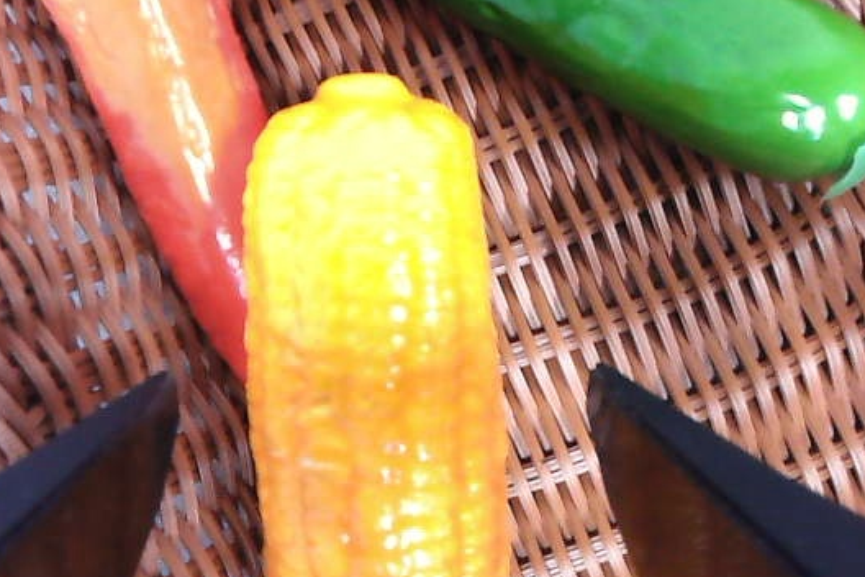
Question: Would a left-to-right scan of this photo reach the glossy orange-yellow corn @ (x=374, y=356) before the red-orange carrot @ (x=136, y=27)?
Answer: no

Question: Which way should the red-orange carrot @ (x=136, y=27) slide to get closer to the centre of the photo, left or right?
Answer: right

